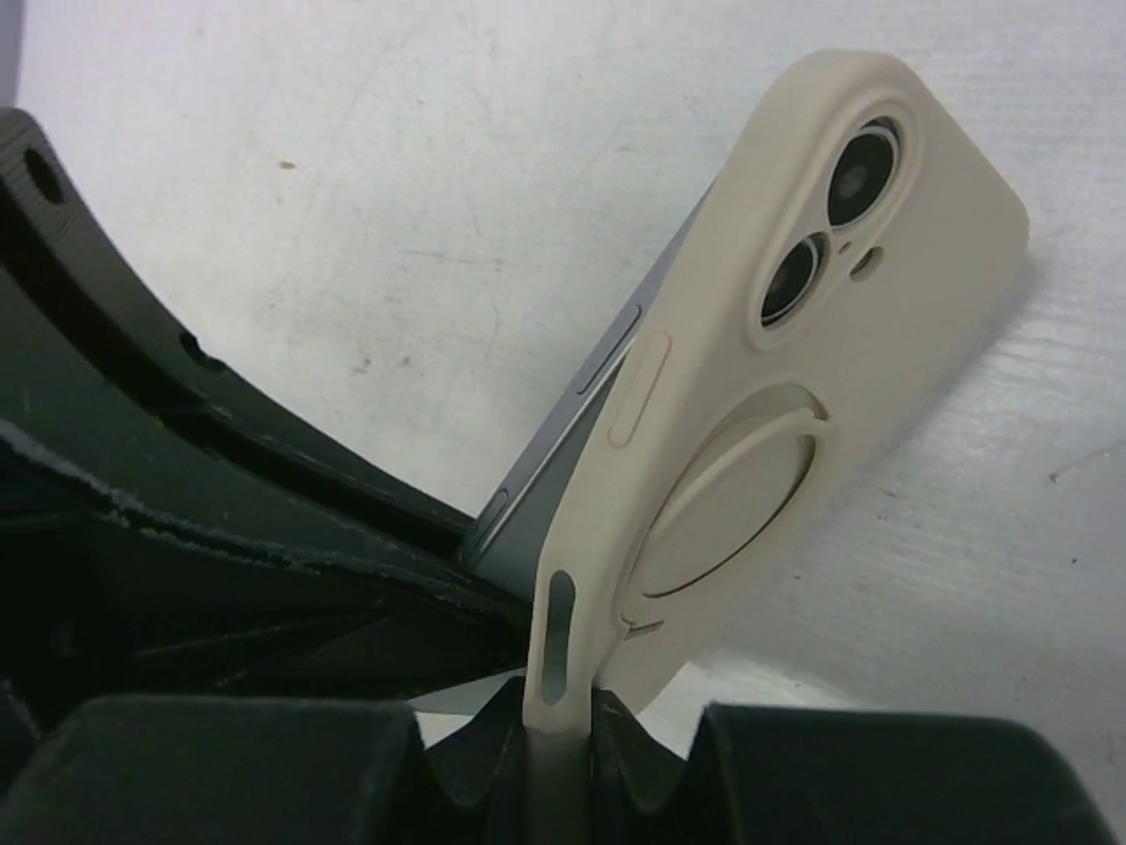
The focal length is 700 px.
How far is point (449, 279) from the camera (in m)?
0.232
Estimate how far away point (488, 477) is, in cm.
23.1
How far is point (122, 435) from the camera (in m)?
0.086
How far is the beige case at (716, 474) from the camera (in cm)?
10.2
